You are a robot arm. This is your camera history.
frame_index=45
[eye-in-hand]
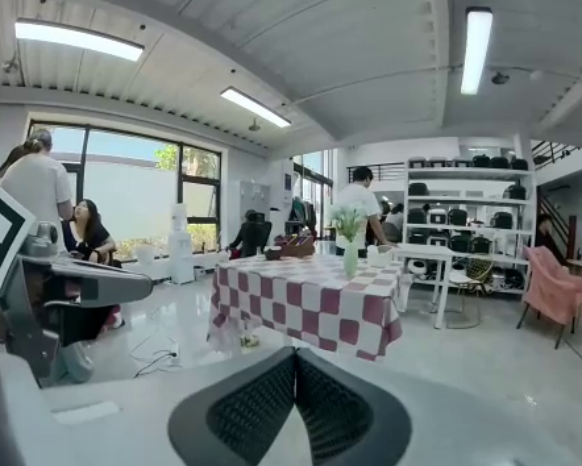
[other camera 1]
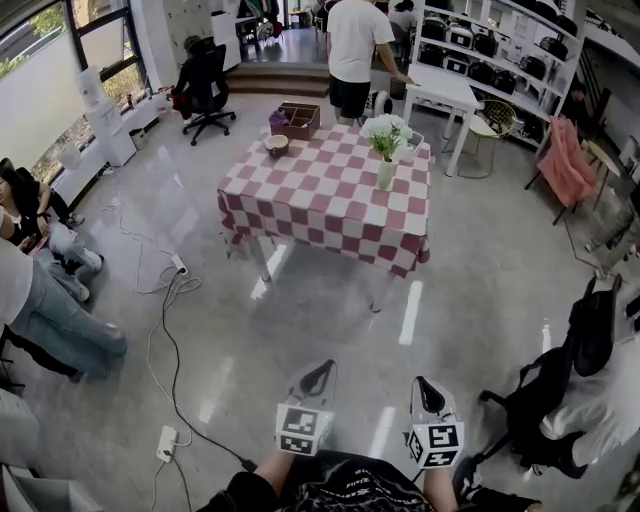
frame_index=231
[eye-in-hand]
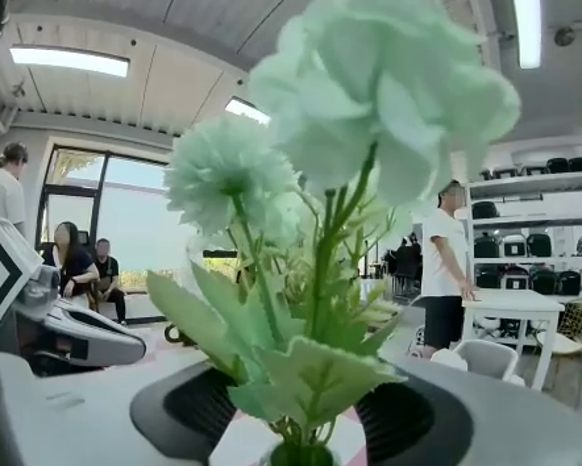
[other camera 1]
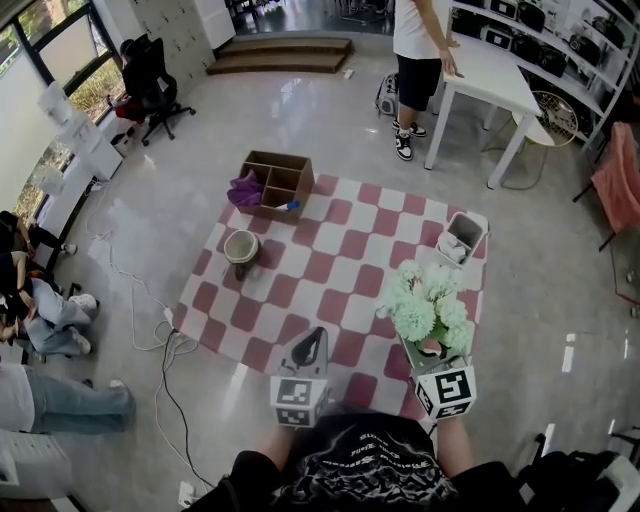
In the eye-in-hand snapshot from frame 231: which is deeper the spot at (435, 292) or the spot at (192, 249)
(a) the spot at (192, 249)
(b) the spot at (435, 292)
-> a
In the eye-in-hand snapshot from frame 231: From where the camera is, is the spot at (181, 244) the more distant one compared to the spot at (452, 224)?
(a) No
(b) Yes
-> b
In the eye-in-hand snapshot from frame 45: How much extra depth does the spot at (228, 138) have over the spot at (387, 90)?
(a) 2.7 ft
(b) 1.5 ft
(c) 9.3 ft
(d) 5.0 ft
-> d
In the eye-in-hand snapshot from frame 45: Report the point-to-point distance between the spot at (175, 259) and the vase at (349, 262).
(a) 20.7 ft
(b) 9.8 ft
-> b
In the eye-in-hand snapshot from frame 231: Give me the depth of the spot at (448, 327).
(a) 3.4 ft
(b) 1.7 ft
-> a
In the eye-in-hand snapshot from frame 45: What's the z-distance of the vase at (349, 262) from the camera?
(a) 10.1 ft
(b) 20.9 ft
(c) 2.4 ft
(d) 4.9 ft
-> c
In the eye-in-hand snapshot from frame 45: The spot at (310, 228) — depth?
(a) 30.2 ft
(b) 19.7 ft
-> b
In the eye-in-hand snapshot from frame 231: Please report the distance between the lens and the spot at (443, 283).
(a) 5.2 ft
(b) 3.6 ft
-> b
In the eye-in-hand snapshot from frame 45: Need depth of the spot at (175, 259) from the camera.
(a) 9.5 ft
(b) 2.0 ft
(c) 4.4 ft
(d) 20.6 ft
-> a
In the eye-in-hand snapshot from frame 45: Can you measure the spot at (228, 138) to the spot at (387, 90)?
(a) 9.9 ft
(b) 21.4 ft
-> a
